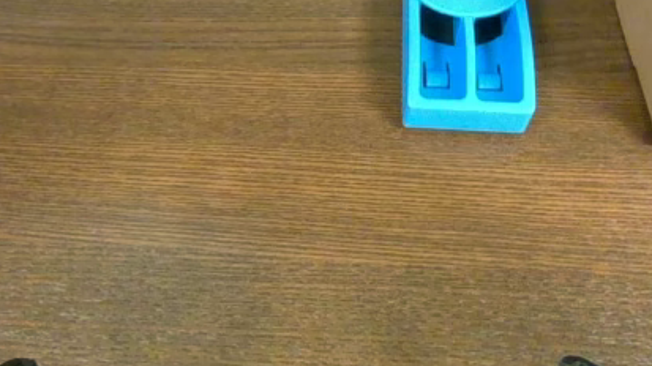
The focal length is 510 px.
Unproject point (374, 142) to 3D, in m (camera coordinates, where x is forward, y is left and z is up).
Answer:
(0.229, -0.021, 0.018)

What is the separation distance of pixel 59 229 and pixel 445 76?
0.177 meters

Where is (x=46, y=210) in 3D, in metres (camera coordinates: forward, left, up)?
(0.213, 0.120, -0.012)

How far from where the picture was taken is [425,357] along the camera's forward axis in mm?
182

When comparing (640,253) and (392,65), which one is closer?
(640,253)

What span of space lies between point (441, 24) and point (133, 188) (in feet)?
0.507

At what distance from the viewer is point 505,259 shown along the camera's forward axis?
0.657 ft

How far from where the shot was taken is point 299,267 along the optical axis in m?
0.200

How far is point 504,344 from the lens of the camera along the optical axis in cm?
18.4

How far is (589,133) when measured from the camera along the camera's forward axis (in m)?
0.229

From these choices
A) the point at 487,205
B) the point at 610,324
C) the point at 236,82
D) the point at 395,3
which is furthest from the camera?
the point at 395,3

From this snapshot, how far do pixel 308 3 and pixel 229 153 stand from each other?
100 millimetres

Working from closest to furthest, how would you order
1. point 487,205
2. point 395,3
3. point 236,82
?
point 487,205 → point 236,82 → point 395,3

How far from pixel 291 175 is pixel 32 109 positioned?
13.2 cm

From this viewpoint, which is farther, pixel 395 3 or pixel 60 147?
pixel 395 3

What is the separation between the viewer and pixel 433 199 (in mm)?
214

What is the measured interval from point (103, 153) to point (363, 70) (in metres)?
0.128

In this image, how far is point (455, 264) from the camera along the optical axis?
19.9 cm

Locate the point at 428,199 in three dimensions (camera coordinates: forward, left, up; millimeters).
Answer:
(214, -42, -7)

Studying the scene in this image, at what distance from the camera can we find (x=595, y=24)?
26.3cm

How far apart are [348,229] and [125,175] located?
100mm

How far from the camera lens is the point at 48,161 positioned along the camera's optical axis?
0.226 meters

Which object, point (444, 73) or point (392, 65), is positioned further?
point (392, 65)
